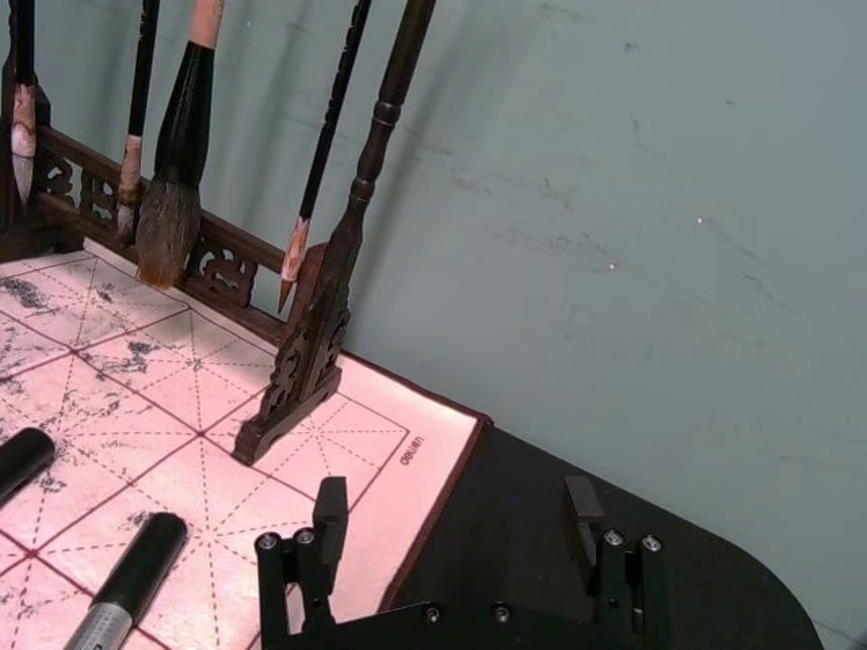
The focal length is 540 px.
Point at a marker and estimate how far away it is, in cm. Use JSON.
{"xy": [118, 605], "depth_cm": 20.4}
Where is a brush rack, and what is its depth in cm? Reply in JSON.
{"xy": [71, 206], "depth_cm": 36.3}
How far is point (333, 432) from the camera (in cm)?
35.3
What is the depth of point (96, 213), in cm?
35.5
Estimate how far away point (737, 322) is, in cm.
36.5
